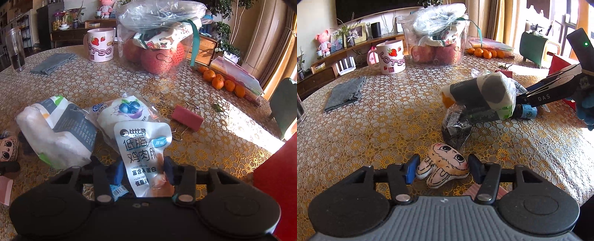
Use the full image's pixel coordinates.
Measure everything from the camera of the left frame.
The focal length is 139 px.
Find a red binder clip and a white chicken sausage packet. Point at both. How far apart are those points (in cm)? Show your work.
Red binder clip: pixel (187, 118), depth ~ 21.1 cm
White chicken sausage packet: pixel (143, 148), depth ~ 12.7 cm
Offset in the image plane ~ 7.6 cm
Depth offset = 21.1 - 12.7 = 8.4 cm
Distance = sqrt(offset in the image plane**2 + depth offset**2) = sqrt(7.6**2 + 8.4**2) = 11.3 cm
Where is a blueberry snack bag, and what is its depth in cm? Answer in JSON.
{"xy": [126, 113], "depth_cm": 16.3}
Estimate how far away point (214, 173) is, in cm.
8.1
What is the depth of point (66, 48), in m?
0.434
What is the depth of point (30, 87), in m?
0.252
